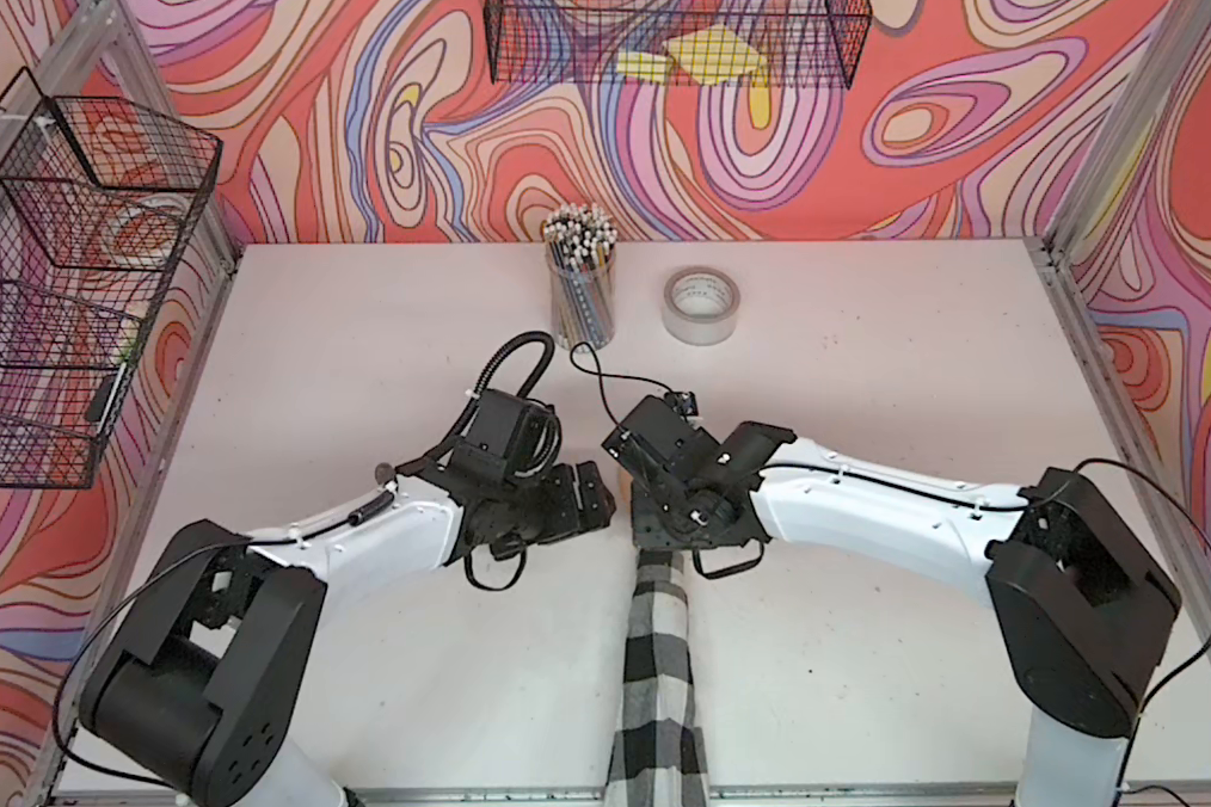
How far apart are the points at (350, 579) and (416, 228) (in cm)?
77.1
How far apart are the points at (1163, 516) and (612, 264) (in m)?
0.692
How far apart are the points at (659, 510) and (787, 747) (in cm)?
26.4
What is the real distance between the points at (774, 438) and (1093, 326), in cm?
78.1
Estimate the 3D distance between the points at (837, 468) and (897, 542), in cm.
6.4
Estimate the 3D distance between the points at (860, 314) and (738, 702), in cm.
53.1
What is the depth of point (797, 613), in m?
0.902
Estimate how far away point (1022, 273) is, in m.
1.220
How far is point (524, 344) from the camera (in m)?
0.765
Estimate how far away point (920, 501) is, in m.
0.544
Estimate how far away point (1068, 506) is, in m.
0.495
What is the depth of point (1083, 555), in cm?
52.9
